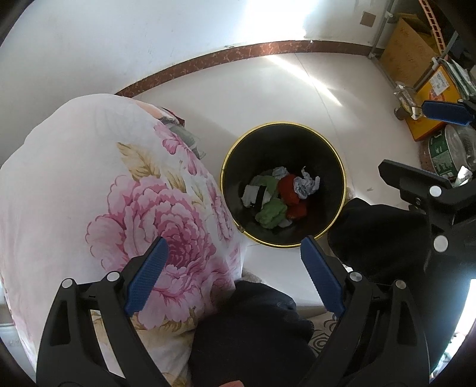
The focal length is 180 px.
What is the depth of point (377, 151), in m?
0.574
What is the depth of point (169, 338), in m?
0.129
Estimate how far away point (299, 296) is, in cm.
52.3
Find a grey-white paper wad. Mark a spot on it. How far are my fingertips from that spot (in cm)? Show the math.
Where the fingertips would meet: pixel (234, 240), depth ~ 13.1 cm
Grey-white paper wad: pixel (306, 185), depth ~ 48.4 cm
Forward = object depth - fingertip depth = 48.4 - 13.1 = 35.3 cm
Right of the fingertips ~ 19.9 cm
Down from the fingertips ~ -5.3 cm
Straight-line distance = sqrt(forward**2 + right**2 + down**2) = sqrt(35.3**2 + 19.9**2 + (-5.3)**2) = 40.9 cm
